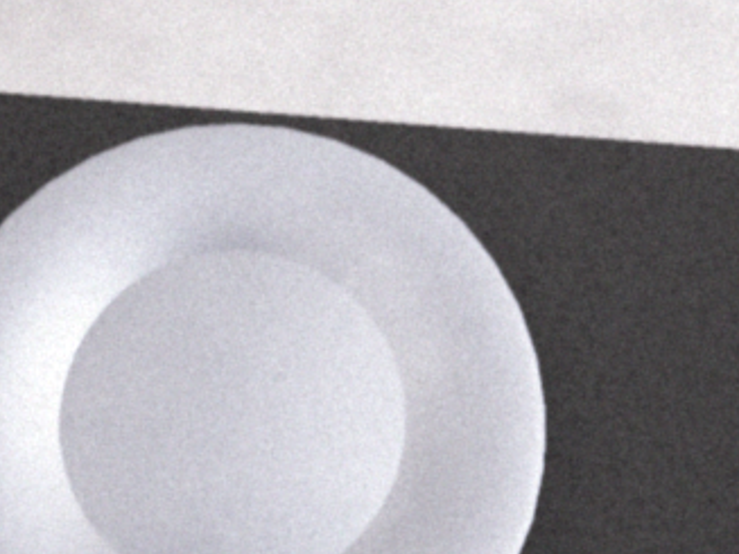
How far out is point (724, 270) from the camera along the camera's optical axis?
372 millimetres

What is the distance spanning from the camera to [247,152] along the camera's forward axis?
0.357 metres

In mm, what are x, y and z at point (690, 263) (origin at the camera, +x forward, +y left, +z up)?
(371, -116, 5)

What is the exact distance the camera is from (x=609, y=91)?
0.393 meters

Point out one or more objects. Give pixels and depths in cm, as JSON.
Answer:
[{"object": "plate", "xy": [229, 435], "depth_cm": 33.2}]

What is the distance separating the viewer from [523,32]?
1.309ft

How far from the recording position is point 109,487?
1.060 ft

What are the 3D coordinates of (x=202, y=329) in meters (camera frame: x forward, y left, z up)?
(0.344, 0.059, -0.018)

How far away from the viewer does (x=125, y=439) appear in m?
0.329

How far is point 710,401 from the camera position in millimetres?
355

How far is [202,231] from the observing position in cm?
35.3
